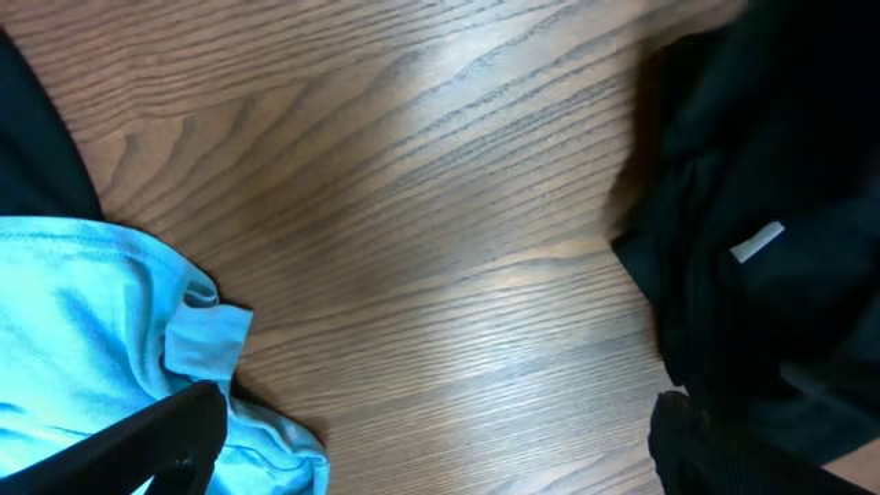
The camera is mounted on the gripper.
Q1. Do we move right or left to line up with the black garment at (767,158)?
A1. Right, judging by the image.

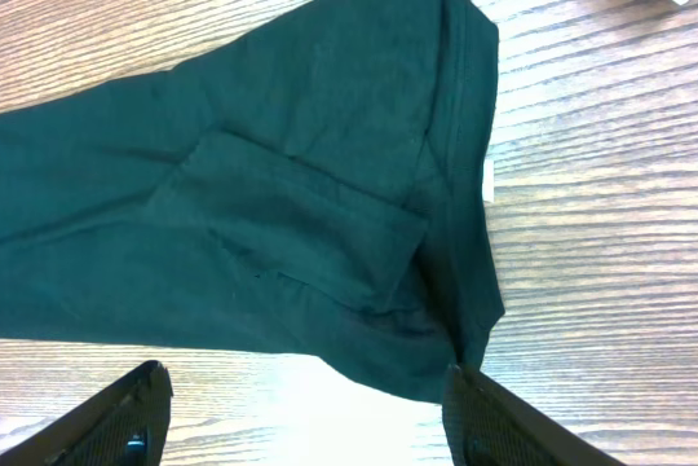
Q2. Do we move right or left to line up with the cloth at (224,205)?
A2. Left, judging by the image.

